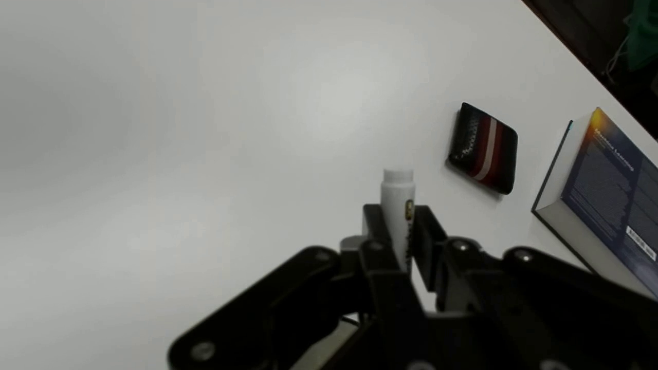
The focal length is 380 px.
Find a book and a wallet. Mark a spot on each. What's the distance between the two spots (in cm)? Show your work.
Book: pixel (606, 190), depth ≈ 51.3 cm
Wallet: pixel (483, 149), depth ≈ 47.0 cm
Difference across the image ≈ 19.2 cm
Depth difference = 51.3 - 47.0 = 4.3 cm
Straight-line distance = √(difference across the image² + depth difference²) = √(19.2² + 4.3²) = 19.7 cm
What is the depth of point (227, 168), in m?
0.34
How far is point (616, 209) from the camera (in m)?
0.50
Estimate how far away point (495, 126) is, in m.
0.50
